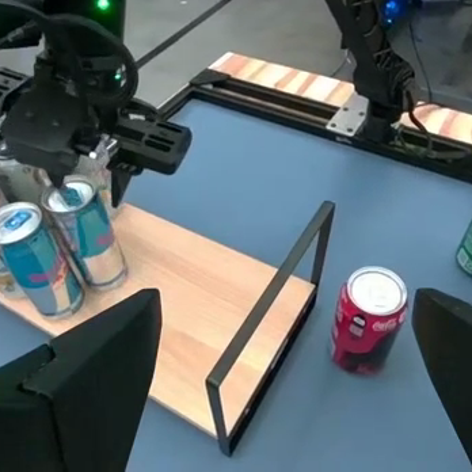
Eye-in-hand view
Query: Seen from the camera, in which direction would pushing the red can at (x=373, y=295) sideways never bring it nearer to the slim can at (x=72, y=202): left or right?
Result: right
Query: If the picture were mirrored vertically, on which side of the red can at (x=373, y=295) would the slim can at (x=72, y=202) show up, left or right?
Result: left
